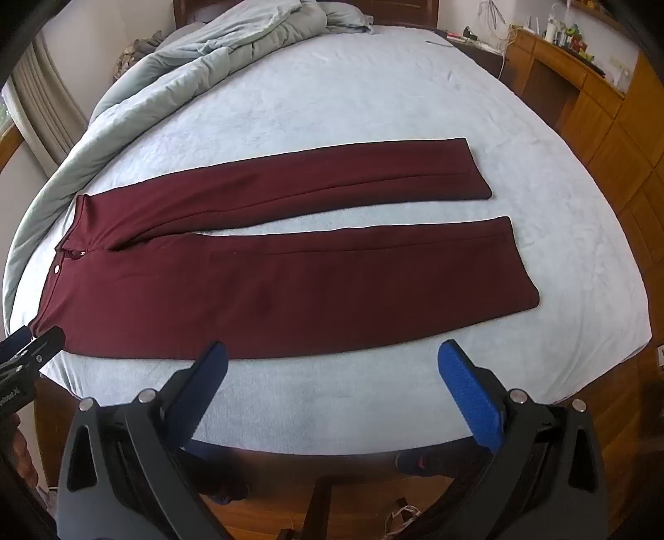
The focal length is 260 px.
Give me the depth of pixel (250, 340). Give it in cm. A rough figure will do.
About 28 centimeters
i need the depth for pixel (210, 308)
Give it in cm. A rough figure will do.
About 29 centimeters
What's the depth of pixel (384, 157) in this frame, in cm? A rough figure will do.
About 38 centimeters
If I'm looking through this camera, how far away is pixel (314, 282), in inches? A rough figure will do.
About 12 inches
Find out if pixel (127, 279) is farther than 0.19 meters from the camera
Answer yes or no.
Yes
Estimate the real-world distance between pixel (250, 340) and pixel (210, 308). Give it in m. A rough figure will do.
About 0.07 meters
